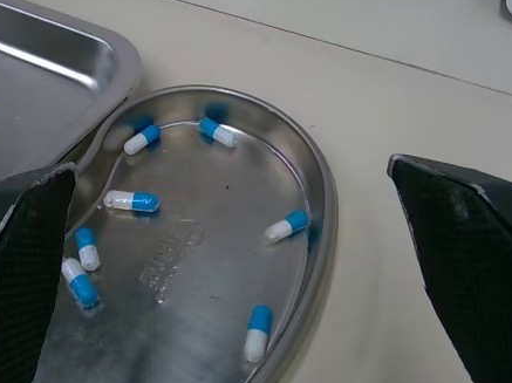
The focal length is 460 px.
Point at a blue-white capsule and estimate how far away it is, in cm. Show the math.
Location: (297, 220)
Endpoints: (265, 236), (307, 215)
Span in pixels = sqrt((307 - 265)**2 + (236 - 215)**2) = 47 px
True span ~ 2.0 cm
Distance = focal length * true span / span in pixels = 460 * 2.0 / 47 = 19.6 cm
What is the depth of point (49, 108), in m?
0.253
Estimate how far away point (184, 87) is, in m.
0.232
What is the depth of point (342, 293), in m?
0.171
